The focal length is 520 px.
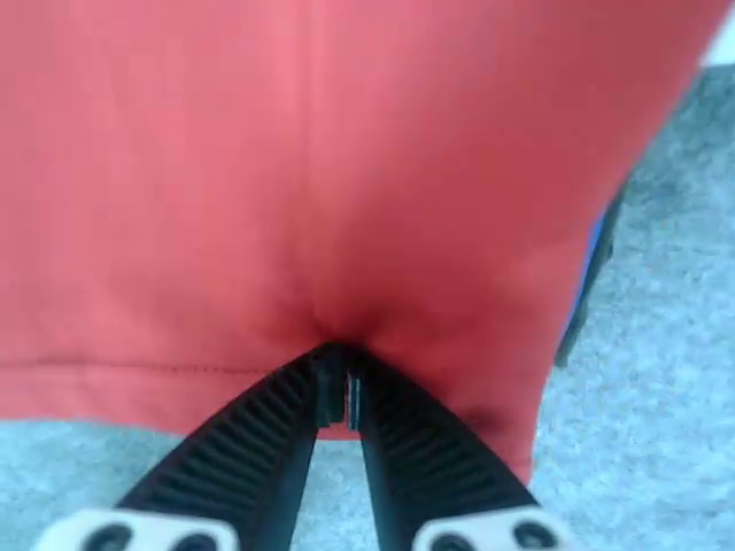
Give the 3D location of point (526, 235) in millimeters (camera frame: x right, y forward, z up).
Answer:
(34, 121, 9)

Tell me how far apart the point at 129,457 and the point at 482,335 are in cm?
14.6

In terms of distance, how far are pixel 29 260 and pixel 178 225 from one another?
4.7 cm

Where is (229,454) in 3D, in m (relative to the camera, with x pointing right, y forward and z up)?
(-0.027, 0.093, -0.032)

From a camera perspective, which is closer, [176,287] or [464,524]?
[464,524]

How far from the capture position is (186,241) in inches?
5.39

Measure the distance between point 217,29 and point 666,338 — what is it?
0.141m

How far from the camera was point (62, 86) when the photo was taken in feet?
0.393

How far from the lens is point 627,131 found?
4.30 inches

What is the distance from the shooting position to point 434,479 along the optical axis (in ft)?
0.292

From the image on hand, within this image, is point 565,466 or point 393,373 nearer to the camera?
point 393,373

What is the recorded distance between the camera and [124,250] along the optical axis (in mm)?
141

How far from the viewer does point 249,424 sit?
101 millimetres

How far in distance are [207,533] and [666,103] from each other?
0.115m

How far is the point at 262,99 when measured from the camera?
0.380 feet

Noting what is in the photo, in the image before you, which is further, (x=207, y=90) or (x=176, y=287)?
(x=176, y=287)

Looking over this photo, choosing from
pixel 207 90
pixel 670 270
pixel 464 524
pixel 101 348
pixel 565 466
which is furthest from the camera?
pixel 565 466

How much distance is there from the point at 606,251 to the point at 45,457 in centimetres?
21.5

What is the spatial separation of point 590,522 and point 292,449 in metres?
0.147

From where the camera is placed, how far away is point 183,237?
136 millimetres

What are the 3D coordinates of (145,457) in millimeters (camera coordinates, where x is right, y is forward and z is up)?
(-88, 196, -68)

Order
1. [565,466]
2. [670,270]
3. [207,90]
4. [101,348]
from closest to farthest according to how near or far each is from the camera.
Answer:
1. [207,90]
2. [670,270]
3. [101,348]
4. [565,466]

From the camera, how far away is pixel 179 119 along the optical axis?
0.121 metres
